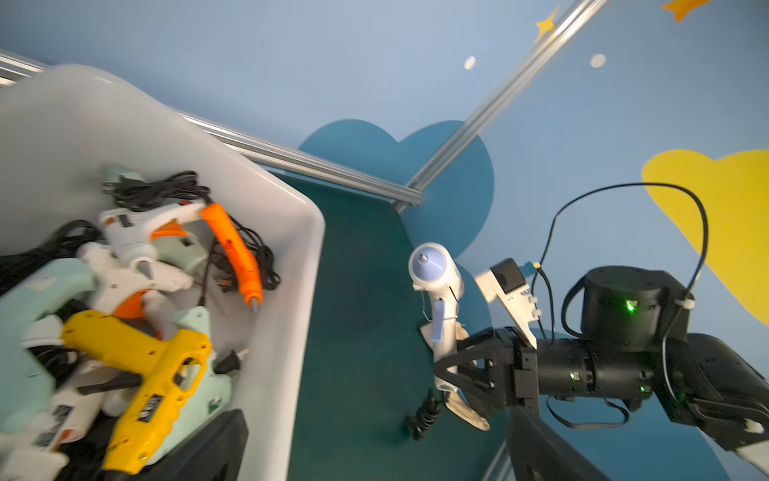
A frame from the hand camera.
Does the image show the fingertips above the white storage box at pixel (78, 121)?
No.
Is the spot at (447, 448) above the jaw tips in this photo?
No.
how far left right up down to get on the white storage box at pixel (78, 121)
The horizontal and vertical correction to target the white storage box at pixel (78, 121) is 32.5 cm left and 8.2 cm up.
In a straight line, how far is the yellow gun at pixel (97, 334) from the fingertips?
The distance from the fingertips to the yellow gun at pixel (97, 334) is 27.3 cm.
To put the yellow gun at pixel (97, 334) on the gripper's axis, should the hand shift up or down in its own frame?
In gripper coordinates, the vertical direction toward the yellow gun at pixel (97, 334) is down.
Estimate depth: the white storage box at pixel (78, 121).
Measured from the camera, the white storage box at pixel (78, 121) is 29.1 cm away.
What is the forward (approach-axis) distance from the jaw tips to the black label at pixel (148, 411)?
Looking down the gripper's axis, the fingertips are behind the black label at pixel (148, 411) by 7.6 cm.
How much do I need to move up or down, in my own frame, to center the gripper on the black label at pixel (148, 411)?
In the eye-in-hand camera, the up/down gap between the gripper's aim and the black label at pixel (148, 411) is 10.7 cm down.
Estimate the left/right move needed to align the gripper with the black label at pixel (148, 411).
Seen from the wrist camera, the black label at pixel (148, 411) is offset from the fingertips by 18.2 cm left.
